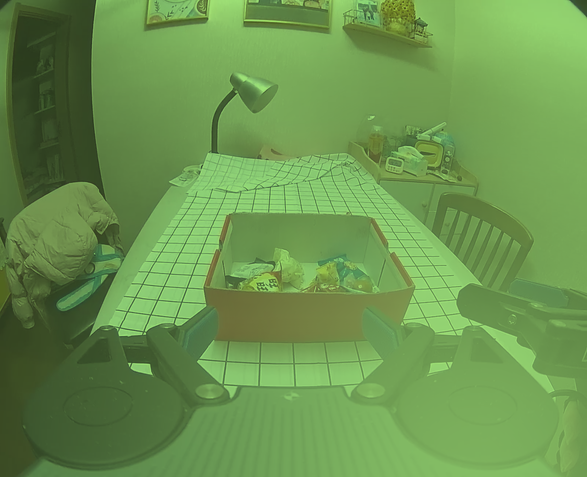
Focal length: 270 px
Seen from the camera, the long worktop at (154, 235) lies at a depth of 62 cm.
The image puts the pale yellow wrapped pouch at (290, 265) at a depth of 48 cm.
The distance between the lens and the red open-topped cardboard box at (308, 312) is 34 cm.
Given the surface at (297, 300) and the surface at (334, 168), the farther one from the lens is the surface at (334, 168).
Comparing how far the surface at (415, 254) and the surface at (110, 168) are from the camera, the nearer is the surface at (415, 254).
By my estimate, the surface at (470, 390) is 5 cm from the camera.
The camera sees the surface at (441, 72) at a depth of 110 cm.
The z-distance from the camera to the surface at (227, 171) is 100 cm.
